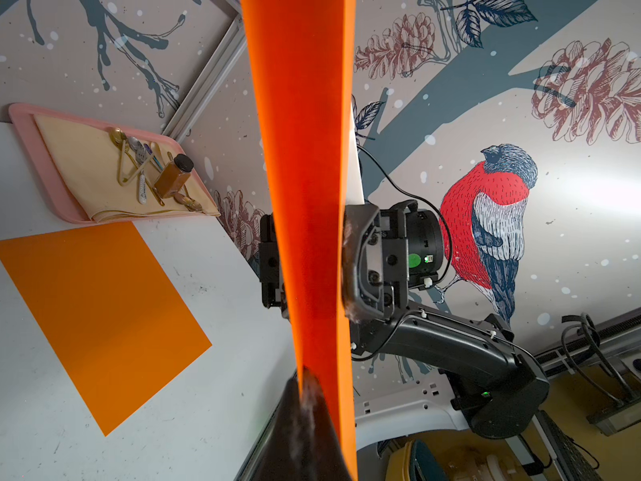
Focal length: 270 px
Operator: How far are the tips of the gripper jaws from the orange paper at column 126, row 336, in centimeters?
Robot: 44.7
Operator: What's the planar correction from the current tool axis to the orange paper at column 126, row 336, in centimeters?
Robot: left: 27.6 and down: 24.2
